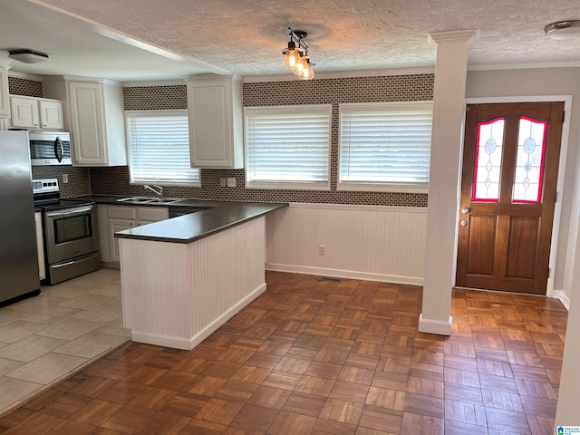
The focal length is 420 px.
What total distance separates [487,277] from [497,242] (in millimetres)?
414

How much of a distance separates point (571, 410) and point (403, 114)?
3876 millimetres

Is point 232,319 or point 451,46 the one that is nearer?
point 451,46

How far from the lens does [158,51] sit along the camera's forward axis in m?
3.61

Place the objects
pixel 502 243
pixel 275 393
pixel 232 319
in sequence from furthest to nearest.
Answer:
pixel 502 243 → pixel 232 319 → pixel 275 393

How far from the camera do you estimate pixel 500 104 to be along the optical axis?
168 inches

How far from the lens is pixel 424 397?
8.39 ft

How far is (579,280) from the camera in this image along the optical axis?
113 centimetres

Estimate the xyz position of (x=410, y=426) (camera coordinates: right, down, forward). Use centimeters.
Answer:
(66, 114, 228)

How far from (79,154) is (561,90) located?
216 inches

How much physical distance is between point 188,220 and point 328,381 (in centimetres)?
186

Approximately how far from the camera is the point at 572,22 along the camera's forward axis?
9.05 ft

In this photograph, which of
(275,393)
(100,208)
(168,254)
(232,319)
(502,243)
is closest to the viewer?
(275,393)

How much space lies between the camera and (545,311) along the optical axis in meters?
3.99

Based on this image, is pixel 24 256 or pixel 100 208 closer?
pixel 24 256

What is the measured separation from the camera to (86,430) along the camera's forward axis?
224cm

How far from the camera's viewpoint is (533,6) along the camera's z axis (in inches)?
98.0

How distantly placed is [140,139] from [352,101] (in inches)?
114

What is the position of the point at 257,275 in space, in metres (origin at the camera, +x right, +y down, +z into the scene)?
(-0.34, 0.60, 4.35)

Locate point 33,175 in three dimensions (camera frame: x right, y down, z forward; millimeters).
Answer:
(-3080, -505, 4996)

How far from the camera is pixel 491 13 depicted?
8.58 feet

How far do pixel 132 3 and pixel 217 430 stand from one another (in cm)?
250

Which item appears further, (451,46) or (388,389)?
(451,46)
